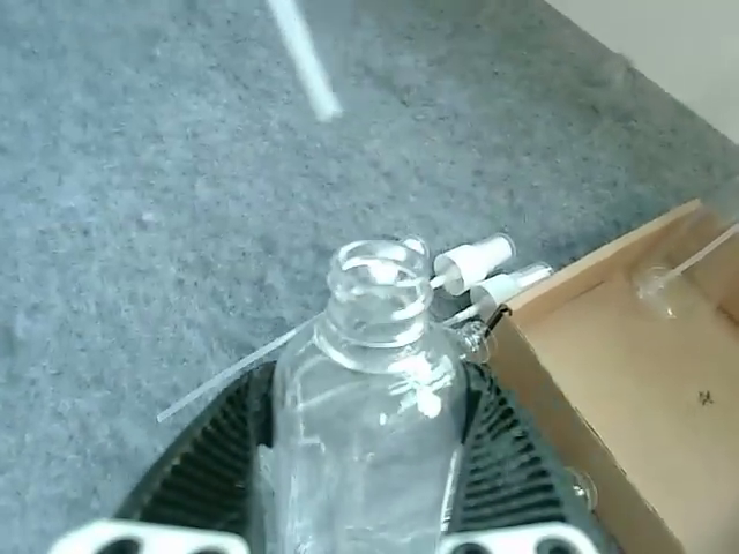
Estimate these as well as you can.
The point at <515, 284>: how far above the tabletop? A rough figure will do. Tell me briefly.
It's 2 centimetres up.
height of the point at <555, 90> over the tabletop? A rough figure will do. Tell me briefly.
Its height is 0 centimetres.
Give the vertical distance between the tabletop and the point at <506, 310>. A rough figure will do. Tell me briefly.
Its height is 4 centimetres.
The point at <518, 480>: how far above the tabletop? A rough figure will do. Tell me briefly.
It's 13 centimetres up.
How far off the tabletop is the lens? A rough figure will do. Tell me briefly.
It's 22 centimetres up.
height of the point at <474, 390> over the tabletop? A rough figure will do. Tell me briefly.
It's 12 centimetres up.
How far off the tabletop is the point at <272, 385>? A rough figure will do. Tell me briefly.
It's 11 centimetres up.
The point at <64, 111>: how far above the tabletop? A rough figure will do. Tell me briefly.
Its height is 0 centimetres.
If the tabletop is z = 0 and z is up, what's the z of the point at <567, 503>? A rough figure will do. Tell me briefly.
It's 14 centimetres up.
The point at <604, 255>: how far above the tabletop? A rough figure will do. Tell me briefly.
It's 4 centimetres up.
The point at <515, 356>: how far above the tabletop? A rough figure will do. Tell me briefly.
Its height is 3 centimetres.
